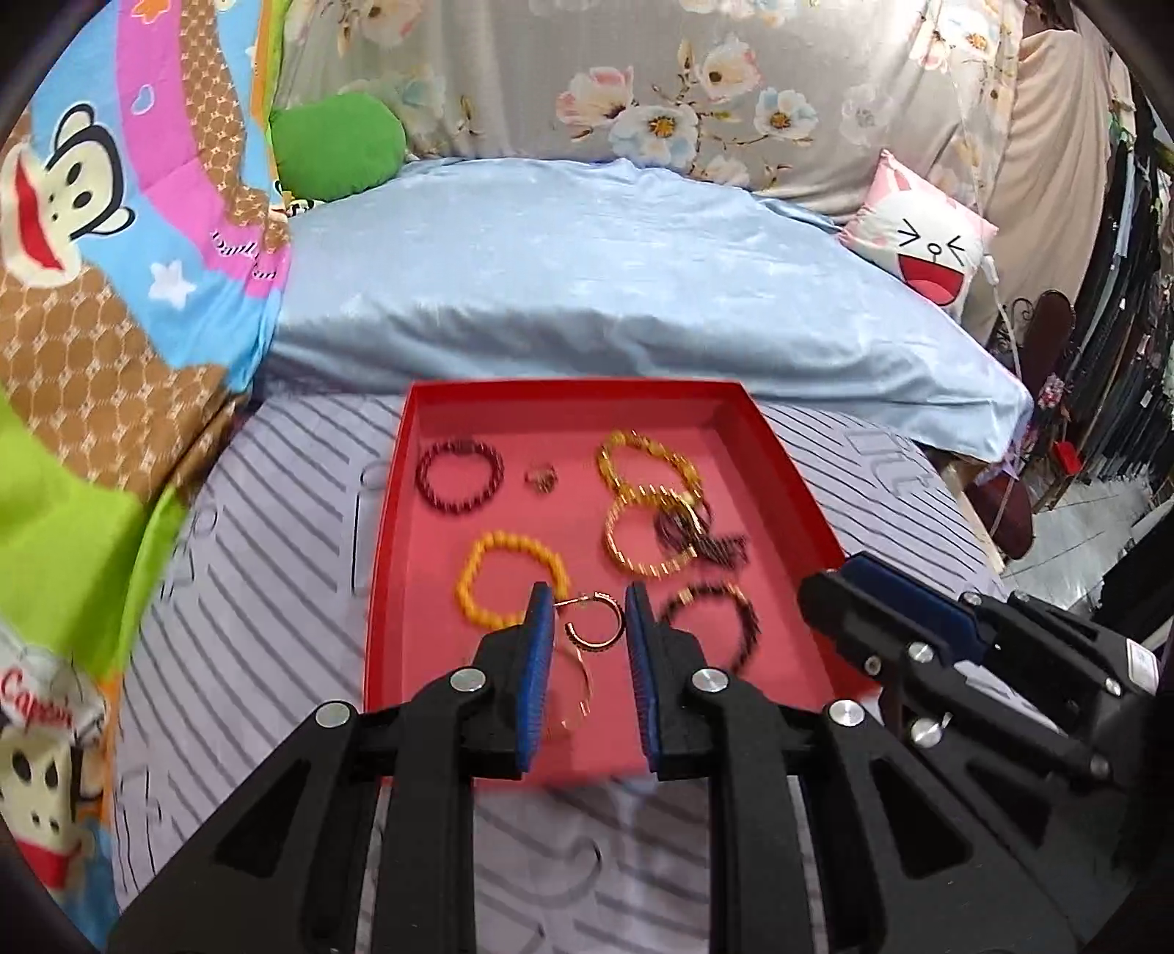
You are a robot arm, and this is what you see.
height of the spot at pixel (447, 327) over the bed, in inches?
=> approx. 0.7 inches
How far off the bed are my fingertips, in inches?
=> approx. 4.1 inches
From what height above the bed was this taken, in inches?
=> approx. 8.8 inches
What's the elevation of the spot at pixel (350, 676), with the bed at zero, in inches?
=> approx. 0.0 inches
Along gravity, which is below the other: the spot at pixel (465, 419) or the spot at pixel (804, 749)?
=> the spot at pixel (465, 419)
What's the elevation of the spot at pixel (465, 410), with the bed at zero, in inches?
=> approx. 1.0 inches
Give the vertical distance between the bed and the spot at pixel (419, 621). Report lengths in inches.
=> approx. 0.0 inches
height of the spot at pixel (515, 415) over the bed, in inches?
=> approx. 0.8 inches
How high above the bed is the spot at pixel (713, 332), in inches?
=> approx. 0.9 inches
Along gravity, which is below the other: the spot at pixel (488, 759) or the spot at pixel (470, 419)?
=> the spot at pixel (470, 419)
